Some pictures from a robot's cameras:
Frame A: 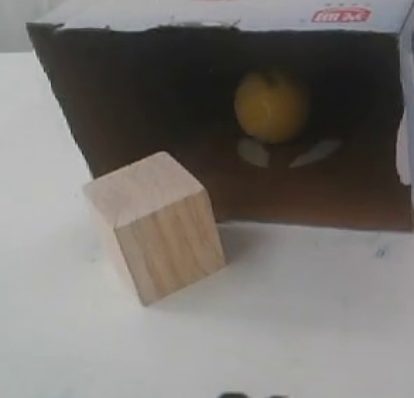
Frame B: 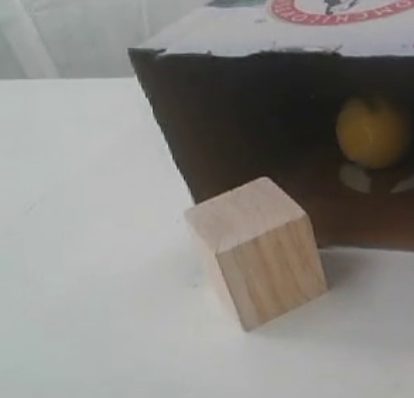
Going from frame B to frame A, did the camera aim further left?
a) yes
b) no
b

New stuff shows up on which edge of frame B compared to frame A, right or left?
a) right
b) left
b

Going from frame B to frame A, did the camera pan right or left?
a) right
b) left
a

